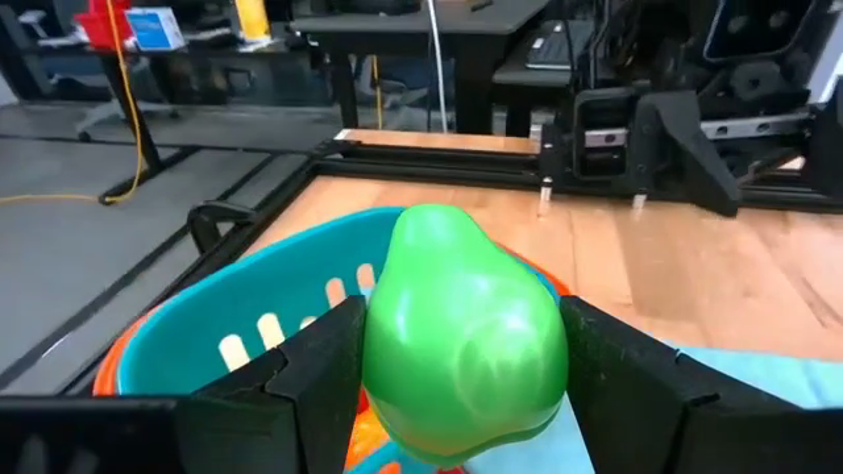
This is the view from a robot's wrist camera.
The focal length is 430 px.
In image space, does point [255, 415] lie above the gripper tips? no
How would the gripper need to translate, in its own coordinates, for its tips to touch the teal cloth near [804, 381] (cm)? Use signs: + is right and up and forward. 24.9, -13.4, 14.5
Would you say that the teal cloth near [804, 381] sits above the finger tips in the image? no
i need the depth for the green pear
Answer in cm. 8.4
